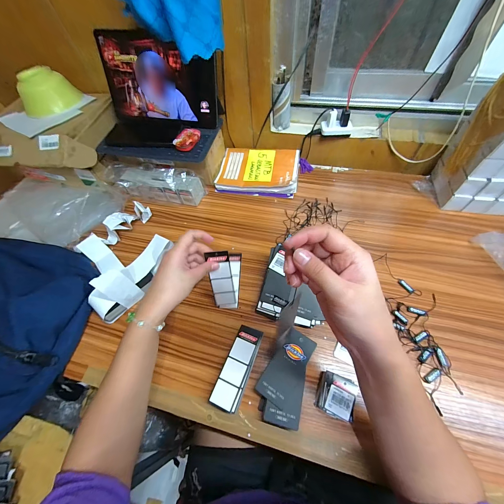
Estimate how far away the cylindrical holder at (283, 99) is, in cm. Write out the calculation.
Edge pixels: (281, 64), (281, 131)
True size ≈ 16.1 cm
Size in pixels = 131 − 64 = 67 px
Focal length ≈ 230 px
Distance = focal length × true size / size in pixels = 230 × 16.1 / 67 = 55.3 cm
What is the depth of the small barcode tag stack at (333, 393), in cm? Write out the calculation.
Edge pixels: (339, 375), (332, 416)
True size ≈ 6.2 cm
Size in pixels = √((339 − 332)² + (416 − 375)²) = 42 px
Distance = focal length × true size / size in pixels = 230 × 6.2 / 42 = 34.0 cm
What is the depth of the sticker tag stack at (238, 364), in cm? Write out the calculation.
Edge pixels: (250, 327), (221, 410)
True size ≈ 14.2 cm
Size in pixels = √((250 − 221)² + (410 − 327)²) = 88 px
Distance = focal length × true size / size in pixels = 230 × 14.2 / 88 = 37.1 cm
